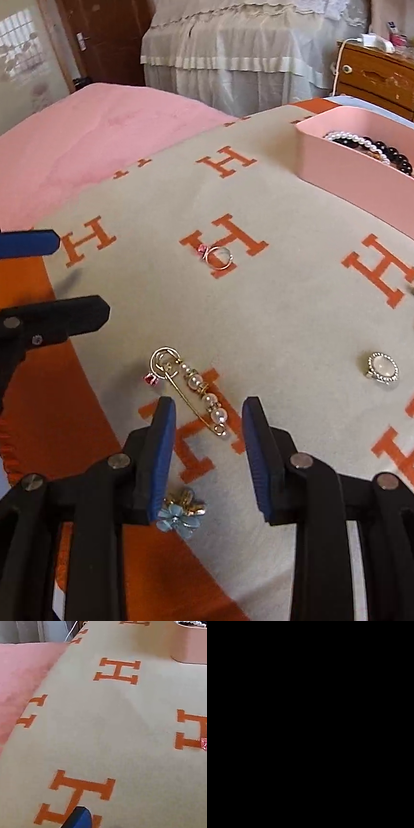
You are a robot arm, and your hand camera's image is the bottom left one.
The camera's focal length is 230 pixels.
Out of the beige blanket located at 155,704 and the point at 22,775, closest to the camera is the point at 22,775.
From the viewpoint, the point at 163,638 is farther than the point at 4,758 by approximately 10.3 cm.
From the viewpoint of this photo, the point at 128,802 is 14.7 cm away.
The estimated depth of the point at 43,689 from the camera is 24.4 cm.
